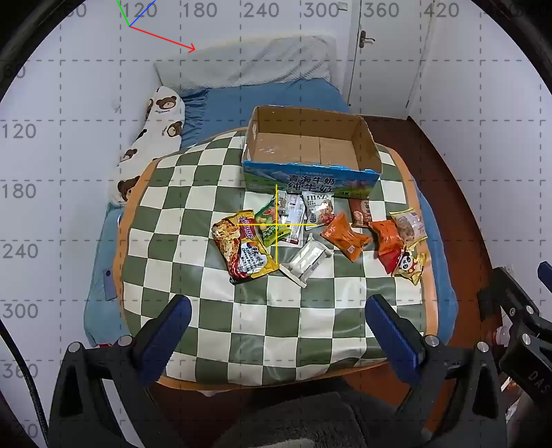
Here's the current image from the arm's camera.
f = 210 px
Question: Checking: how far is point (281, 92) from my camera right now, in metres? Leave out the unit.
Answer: 1.371

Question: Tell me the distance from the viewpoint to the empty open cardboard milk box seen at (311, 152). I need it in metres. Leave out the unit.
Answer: 0.609

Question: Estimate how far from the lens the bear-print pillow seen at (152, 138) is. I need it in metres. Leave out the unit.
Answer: 1.099

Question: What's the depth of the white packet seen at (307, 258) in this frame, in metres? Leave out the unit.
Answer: 0.467

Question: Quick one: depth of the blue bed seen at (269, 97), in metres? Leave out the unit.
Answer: 1.345

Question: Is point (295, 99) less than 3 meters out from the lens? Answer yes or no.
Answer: yes

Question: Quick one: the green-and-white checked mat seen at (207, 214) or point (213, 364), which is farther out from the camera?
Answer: green-and-white checked mat seen at (207, 214)

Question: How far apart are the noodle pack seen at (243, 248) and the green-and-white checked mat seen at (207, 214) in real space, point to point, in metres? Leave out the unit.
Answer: 0.138

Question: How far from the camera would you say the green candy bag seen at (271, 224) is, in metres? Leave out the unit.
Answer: 0.494

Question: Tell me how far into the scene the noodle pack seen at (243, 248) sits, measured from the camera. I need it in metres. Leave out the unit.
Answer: 0.461

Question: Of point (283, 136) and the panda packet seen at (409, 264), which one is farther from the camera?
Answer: point (283, 136)

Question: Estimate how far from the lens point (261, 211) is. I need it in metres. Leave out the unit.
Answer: 0.516

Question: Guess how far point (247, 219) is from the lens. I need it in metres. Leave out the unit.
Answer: 0.496

